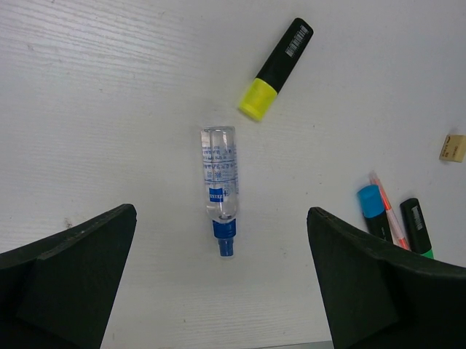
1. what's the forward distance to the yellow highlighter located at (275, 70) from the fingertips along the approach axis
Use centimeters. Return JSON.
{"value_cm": 16.8}
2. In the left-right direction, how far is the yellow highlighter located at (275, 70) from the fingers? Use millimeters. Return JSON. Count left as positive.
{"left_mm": -48}
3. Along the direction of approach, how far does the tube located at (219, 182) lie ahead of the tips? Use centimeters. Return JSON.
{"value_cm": 8.0}
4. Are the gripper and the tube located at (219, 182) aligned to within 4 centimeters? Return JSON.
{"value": false}
